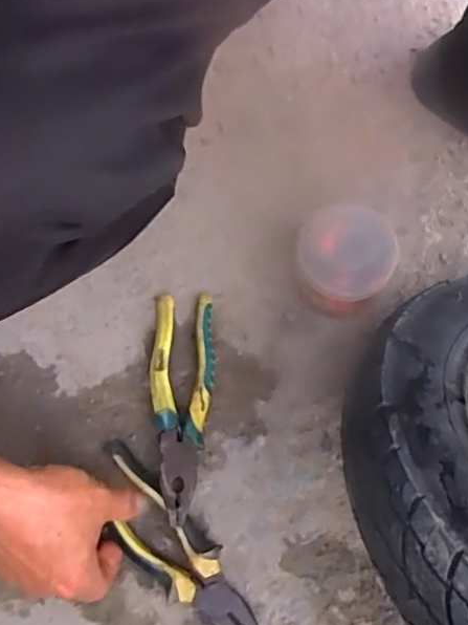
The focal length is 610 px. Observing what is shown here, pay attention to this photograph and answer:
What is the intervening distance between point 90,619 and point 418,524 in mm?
304

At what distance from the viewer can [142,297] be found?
562 mm

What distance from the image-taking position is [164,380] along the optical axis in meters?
0.516

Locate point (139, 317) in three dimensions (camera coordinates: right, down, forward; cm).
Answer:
(-8.7, 0.4, 55.5)

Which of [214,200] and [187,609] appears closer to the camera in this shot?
[187,609]

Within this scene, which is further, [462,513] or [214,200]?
[214,200]

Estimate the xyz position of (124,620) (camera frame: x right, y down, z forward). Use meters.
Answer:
(-0.087, 0.242, 0.476)

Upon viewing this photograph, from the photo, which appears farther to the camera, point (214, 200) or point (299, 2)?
point (299, 2)

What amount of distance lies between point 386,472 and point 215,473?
8.51 inches

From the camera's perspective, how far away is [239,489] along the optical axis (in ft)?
1.663

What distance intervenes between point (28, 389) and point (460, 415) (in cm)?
36.0

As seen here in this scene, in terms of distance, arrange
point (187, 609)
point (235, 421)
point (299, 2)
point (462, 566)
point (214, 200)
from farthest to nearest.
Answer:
point (299, 2), point (214, 200), point (235, 421), point (187, 609), point (462, 566)

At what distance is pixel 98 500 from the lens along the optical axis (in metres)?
0.419

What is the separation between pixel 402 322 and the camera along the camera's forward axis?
1.387 feet

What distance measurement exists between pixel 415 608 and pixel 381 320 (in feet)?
0.974

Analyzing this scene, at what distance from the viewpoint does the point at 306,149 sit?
622 mm

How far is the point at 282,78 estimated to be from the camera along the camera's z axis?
648 millimetres

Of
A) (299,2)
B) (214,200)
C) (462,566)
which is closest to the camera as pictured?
(462,566)

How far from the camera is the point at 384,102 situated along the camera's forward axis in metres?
0.633

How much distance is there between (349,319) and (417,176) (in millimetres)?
169

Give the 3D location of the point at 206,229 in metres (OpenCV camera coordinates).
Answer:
(-0.026, -0.079, 0.574)

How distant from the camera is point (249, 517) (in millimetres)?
500

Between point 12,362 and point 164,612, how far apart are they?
0.250m
